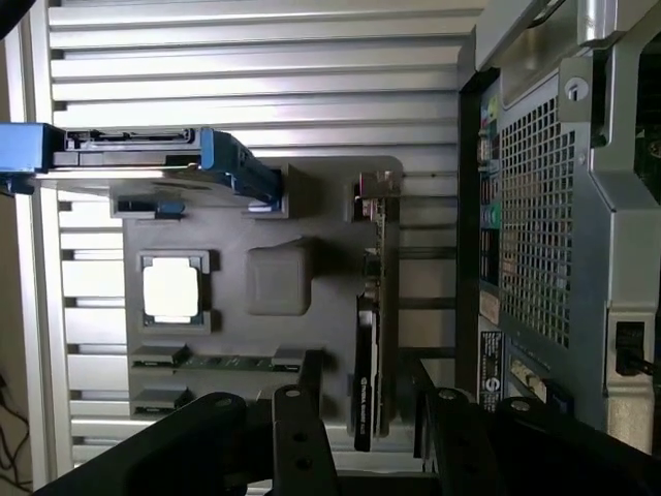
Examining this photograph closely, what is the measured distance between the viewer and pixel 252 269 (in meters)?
0.174

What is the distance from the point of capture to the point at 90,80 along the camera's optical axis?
325 millimetres

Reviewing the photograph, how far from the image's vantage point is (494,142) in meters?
0.262

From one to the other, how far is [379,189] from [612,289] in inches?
3.93

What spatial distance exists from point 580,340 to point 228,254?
24.2cm

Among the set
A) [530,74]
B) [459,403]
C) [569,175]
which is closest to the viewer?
[459,403]

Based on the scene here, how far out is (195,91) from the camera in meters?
0.320

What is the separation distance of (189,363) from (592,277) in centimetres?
26.9

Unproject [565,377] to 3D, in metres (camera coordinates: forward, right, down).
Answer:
(0.174, 0.102, 0.054)

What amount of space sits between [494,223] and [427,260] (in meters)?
0.065

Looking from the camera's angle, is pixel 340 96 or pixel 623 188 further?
pixel 340 96

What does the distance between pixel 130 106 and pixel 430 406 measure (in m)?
0.329

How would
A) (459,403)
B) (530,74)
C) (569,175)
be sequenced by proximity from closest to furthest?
1. (459,403)
2. (569,175)
3. (530,74)

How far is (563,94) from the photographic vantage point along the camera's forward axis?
0.505ft

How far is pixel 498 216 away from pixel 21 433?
1456 millimetres

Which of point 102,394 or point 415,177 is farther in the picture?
point 102,394

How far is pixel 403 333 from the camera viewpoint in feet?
1.055

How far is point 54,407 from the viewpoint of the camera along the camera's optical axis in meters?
0.344

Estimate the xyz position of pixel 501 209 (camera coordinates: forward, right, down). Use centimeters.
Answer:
(25.1, 10.7, -2.7)

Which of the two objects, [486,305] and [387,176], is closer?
[387,176]

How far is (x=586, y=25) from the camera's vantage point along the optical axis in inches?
5.82

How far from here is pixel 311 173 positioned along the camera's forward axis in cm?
31.1

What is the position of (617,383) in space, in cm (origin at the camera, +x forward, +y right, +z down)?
(14.5, 10.4, 4.7)
